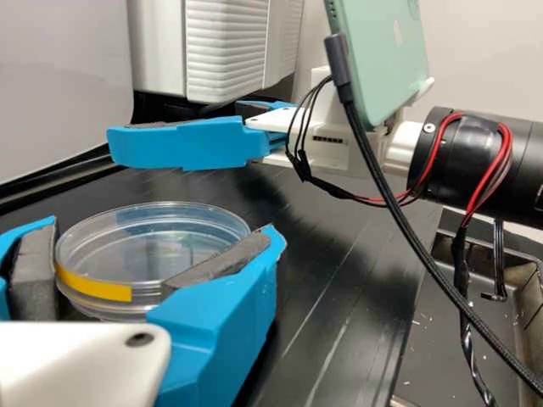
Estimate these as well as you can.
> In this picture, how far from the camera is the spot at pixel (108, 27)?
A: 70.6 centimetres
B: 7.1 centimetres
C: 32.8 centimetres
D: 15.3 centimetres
C
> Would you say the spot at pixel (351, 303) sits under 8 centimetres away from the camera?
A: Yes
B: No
B
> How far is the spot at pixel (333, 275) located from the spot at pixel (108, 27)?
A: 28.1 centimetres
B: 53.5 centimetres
A
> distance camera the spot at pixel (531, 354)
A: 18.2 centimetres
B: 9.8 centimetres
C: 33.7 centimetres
C
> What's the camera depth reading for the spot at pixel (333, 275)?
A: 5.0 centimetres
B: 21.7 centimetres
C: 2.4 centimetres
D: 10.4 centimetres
B
